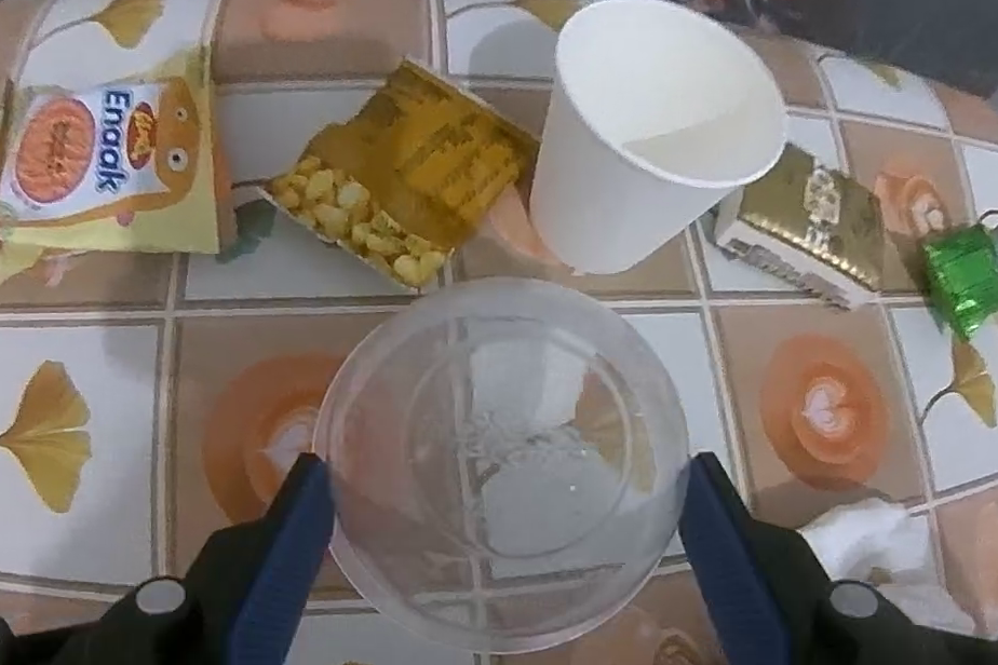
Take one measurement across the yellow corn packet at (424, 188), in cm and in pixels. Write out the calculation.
Physical size ≈ 6.1 cm
Edges: (349, 121), (472, 231)
Size in the image = √((472 − 349)² + (231 − 121)²) = 165 px
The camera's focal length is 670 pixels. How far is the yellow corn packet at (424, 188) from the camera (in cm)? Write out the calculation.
Depth = focal length × physical size / size in the image = 670 × 6.1 / 165 = 24.8 cm
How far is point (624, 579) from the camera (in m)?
0.11
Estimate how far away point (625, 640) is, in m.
0.20
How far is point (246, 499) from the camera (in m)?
0.20
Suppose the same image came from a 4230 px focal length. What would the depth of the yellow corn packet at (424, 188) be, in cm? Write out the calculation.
Depth = focal length × physical size / size in the image = 4230 × 6.1 / 165 = 156.4 cm
